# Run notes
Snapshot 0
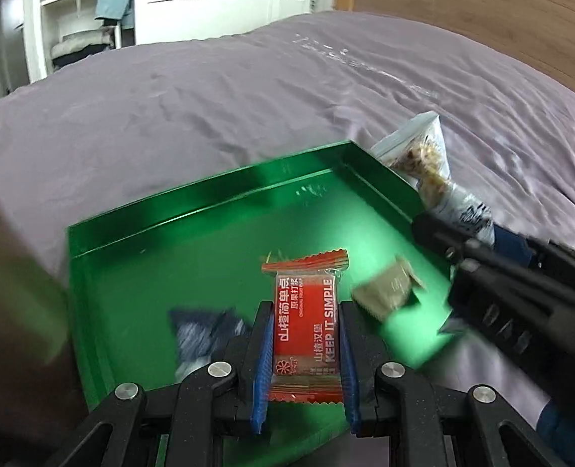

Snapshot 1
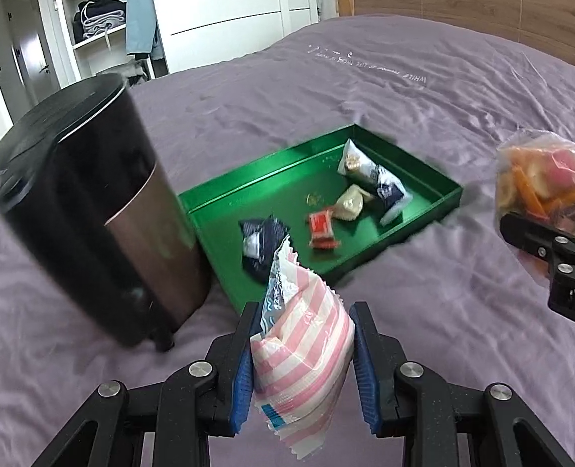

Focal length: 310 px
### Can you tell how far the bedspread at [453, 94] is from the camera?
48.1 cm

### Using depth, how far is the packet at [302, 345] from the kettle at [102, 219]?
15.6 cm

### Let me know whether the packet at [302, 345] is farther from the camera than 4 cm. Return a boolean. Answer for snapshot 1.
true

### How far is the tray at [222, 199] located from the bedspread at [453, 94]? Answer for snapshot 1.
46.1 cm

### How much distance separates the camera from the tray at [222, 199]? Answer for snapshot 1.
37.9 cm

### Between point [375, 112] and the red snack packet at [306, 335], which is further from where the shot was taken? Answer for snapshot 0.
point [375, 112]

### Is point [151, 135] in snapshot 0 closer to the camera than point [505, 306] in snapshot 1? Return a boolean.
false

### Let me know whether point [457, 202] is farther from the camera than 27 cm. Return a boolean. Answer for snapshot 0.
false

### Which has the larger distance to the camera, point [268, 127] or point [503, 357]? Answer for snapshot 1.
point [268, 127]

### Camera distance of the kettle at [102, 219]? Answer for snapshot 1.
17.2 cm

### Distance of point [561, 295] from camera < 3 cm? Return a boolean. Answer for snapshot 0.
false

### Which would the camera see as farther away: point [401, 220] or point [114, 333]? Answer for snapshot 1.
point [401, 220]

